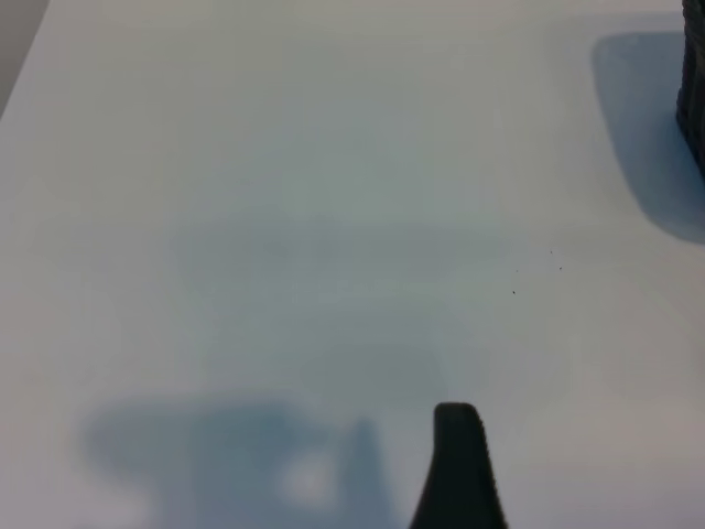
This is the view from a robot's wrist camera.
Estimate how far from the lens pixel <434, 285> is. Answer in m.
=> 0.266
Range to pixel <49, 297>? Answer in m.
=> 0.262
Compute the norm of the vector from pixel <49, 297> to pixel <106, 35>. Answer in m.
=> 0.186
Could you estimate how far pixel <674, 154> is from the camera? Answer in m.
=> 0.312
